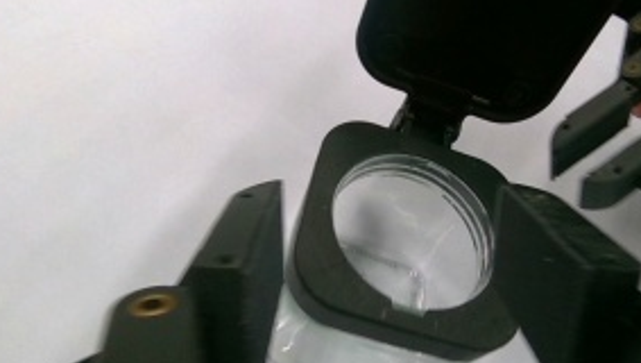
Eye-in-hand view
* **front-most of the point at (549, 300), the point at (571, 37):** the point at (549, 300)
* **the point at (229, 17) observed depth:** 318 millimeters
* **depth excess of the point at (186, 80) over the point at (112, 173):** 44 millimeters
* **the point at (440, 339) distance from lens:** 137 millimeters
